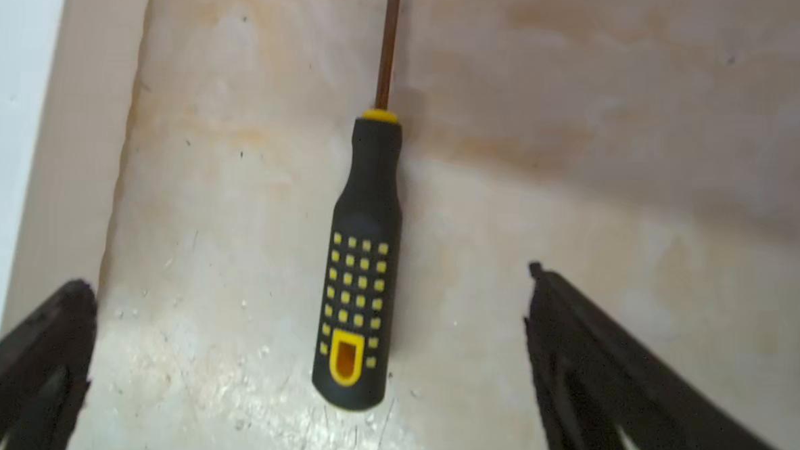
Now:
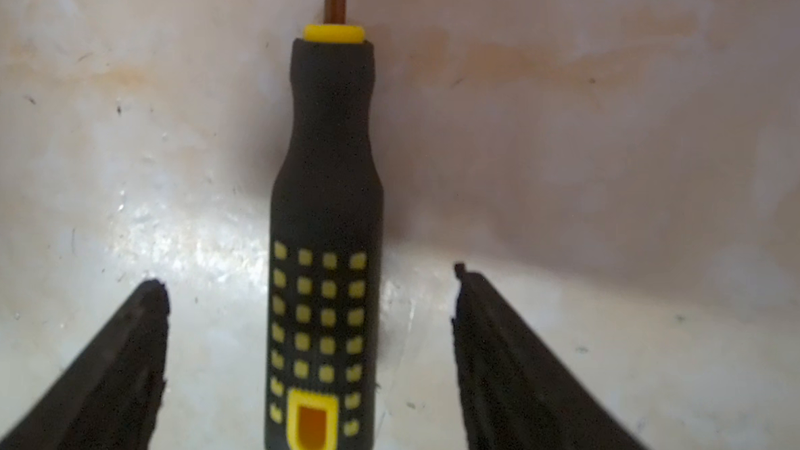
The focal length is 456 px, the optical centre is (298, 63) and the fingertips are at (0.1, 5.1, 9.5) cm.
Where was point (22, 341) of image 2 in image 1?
[143, 313]
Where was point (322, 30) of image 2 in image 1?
[373, 113]
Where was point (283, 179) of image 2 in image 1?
[341, 202]
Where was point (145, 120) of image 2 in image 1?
[256, 163]
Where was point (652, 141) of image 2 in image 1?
[573, 208]
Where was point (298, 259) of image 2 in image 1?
[348, 243]
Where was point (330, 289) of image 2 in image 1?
[365, 264]
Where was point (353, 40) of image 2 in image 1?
[391, 121]
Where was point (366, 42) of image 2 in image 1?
[398, 124]
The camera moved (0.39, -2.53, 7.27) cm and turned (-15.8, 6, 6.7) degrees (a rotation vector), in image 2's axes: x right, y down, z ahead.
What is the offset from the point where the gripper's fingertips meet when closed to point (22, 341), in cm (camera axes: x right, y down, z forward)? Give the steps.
Same point in image 1: (143, 313)
Lens distortion: small
Corrected for the turn = (143, 313) rotated by (15.8, -6, -6.7) degrees = (129, 191)
Parallax in y = 191 - 341 = -150 px
Pixels from centre = 191 - 63 = 128 px
Depth = (focal length × move down - pixels from centre × move ahead) / parallax = (456 × (-2.53) - 128 × 7.27) / (-150) = (-1153.68 - 930.56) / (-150) = -2084.24 / (-150) = 13.9 cm
Right of the camera ≈ -8.4 cm
Down from the camera ≈ 7.9 cm
Offset = (right, down, depth) - fingertips = (-8.4, 7.9, 13.9) - (0.1, 5.1, 9.5) = (-8.5, 2.8, 4.4) cm
If I closed now, would that point be between the fingertips? no
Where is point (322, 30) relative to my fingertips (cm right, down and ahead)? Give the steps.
Same point in image 1: (373, 113)
Lens distortion: small, but non-square pixels can throw off triangulation
Estimated depth ≈ 9.7 cm
Right of the camera = (x - centre x) × depth / focal length = (322 - 298) × 9.7 / 456 = 0.5 cm
Down from the camera = (y - centre y) × depth / focal length = (30 - 63) × 9.7 / 456 = -0.7 cm
Offset = (right, down, depth) - fingertips = (0.5, -0.7, 9.7) - (0.1, 5.1, 9.5) = (0.4, -5.8, 0.2) cm
If I closed now, would that point be between the fingertips? no
